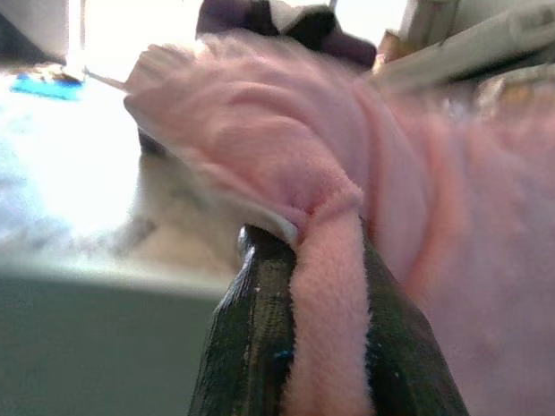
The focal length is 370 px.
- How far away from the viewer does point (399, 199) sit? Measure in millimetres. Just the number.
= 102
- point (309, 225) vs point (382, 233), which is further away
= point (382, 233)
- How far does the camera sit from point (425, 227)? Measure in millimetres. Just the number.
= 103
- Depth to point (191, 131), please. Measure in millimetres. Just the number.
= 104
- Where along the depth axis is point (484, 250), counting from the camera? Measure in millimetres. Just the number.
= 105
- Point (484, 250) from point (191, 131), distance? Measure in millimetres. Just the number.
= 91
